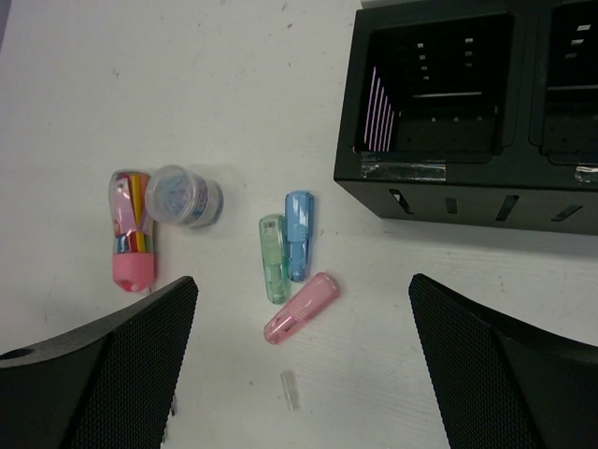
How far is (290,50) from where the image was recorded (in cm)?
39.2

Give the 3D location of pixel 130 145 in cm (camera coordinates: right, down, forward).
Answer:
(-22.6, -10.8, 46.8)

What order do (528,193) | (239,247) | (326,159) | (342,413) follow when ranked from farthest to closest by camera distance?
(239,247)
(326,159)
(342,413)
(528,193)

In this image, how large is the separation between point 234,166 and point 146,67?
0.694ft

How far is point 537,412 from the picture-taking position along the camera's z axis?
67 millimetres

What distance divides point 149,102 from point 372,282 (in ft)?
1.188

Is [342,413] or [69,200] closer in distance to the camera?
[342,413]

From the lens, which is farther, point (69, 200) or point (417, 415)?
point (69, 200)

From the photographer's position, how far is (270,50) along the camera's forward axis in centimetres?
40.3

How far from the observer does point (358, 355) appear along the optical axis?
318 millimetres

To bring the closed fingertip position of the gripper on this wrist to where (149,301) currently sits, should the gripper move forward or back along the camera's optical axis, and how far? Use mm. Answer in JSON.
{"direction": "back", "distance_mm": 35}

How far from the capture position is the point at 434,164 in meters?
0.189

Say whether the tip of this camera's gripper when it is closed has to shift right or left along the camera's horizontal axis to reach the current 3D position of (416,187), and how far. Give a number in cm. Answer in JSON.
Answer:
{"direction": "right", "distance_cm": 6.1}

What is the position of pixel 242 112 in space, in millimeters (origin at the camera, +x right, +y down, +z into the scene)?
(-71, -130, 405)

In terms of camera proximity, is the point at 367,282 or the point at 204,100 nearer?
the point at 367,282

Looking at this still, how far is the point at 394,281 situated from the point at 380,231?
0.147 feet

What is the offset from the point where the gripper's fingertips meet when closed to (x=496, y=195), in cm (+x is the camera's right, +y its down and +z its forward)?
(10.2, -3.6, 4.4)

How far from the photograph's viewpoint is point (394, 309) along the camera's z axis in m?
0.312

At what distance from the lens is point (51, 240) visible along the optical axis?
1.645 feet

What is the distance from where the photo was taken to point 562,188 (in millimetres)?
167

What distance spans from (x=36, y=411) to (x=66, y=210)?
1.716 feet

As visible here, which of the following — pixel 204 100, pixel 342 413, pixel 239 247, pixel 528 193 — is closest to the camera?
pixel 528 193

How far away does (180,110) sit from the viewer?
0.443 m

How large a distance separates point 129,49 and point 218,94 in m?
0.182

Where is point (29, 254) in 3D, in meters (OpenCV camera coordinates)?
(-0.394, 0.035, 0.516)

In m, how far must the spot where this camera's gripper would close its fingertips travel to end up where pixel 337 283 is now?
0.189

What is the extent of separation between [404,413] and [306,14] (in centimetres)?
40.0
